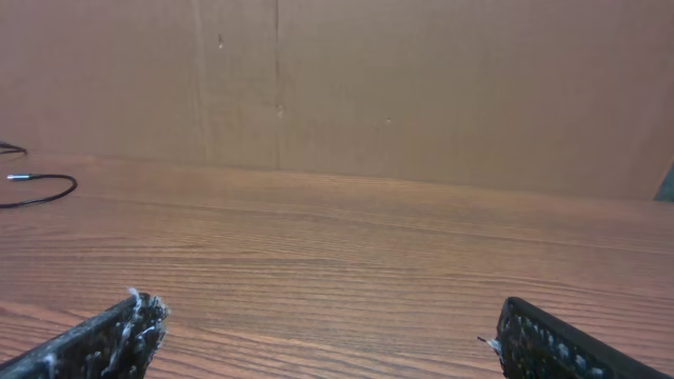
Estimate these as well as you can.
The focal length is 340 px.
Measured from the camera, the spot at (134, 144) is 67.4 centimeters away.
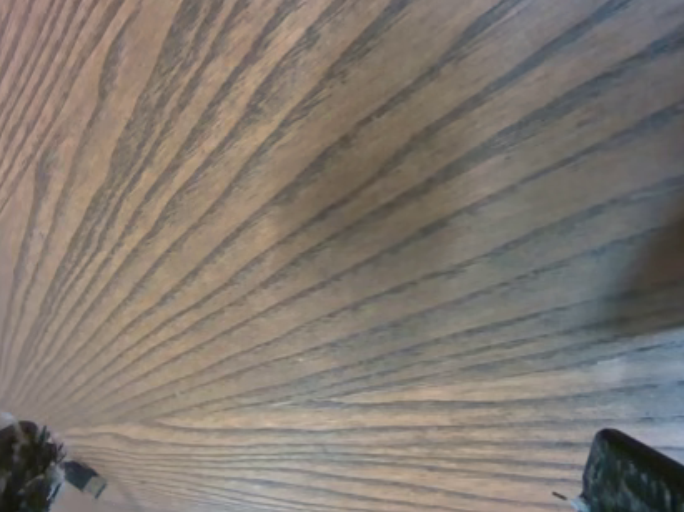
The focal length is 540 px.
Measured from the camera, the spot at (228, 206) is 15.0 centimeters away.
